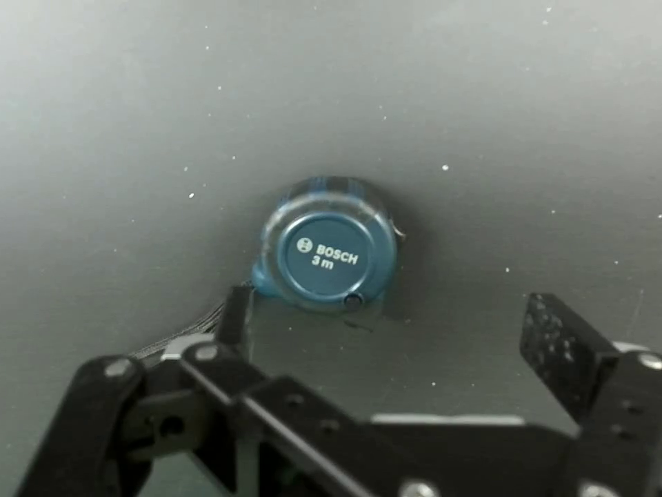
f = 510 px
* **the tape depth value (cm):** 21.6
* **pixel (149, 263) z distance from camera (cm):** 25.4
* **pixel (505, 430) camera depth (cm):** 9.7
